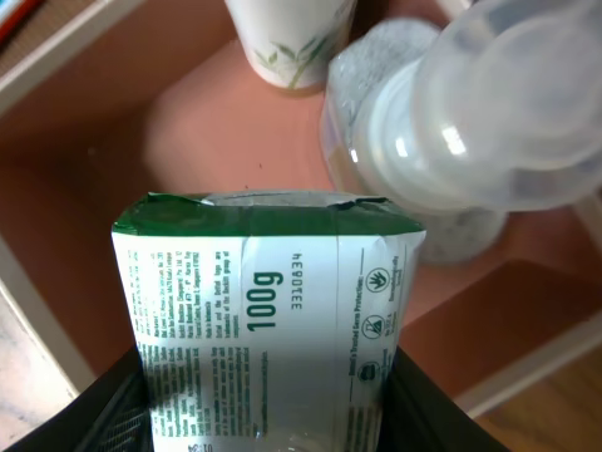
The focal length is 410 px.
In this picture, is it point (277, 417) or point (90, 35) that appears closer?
point (277, 417)

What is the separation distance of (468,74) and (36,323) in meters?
0.17

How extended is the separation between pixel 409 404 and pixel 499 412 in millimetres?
211

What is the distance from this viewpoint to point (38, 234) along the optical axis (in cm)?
17.5

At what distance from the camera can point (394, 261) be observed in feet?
0.23

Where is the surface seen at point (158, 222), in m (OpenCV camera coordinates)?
(-0.024, -0.001, 0.066)

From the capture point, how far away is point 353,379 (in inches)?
2.98

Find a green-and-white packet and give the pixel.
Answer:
[269,313]

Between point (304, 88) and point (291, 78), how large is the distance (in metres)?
0.02

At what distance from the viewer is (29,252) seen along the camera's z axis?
0.533 ft

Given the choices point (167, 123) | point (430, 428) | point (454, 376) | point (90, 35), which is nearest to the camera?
point (430, 428)

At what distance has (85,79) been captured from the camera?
15.7 cm

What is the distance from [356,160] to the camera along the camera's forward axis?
11.7cm

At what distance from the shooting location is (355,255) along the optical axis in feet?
0.22

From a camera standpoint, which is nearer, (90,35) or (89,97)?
(90,35)

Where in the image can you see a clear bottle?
(494, 113)

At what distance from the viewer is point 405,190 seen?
10.4 cm

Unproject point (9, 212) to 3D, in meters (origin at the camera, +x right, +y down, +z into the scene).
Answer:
(-0.126, -0.006, 0.164)

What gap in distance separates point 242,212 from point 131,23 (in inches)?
4.49
